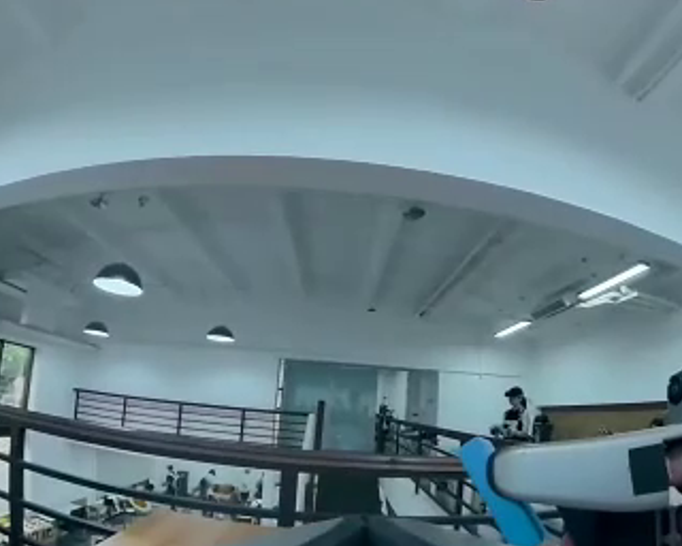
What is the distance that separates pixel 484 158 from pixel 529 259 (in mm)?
3547

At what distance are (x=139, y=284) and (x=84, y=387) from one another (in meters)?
5.328

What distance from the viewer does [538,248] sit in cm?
402.0

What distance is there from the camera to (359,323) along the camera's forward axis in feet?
21.501

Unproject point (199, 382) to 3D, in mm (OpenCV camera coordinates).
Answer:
(-3004, 2180, 6143)

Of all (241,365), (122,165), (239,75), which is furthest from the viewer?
(241,365)

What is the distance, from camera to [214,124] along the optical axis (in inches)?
56.90

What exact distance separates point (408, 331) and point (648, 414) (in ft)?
15.145

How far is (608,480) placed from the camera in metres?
0.086

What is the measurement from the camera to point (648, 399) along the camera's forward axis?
3.434 m

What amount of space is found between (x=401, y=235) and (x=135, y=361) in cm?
606.9

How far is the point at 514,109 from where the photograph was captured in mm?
1578

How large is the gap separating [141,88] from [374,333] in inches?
223.59

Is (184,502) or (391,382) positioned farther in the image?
(391,382)

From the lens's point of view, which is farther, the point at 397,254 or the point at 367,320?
the point at 367,320

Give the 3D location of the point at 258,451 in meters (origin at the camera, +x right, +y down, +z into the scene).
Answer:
(-0.297, 0.607, 0.983)

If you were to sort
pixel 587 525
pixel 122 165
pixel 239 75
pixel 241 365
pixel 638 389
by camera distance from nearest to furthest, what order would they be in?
pixel 587 525 → pixel 122 165 → pixel 239 75 → pixel 638 389 → pixel 241 365

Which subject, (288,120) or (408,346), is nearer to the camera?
(288,120)

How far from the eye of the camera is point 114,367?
241.21 inches

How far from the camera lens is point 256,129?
1431 mm

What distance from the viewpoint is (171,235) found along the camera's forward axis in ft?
15.488

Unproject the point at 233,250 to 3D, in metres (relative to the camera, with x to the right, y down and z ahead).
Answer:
(-1.730, -0.396, 5.191)

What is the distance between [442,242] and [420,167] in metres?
3.234
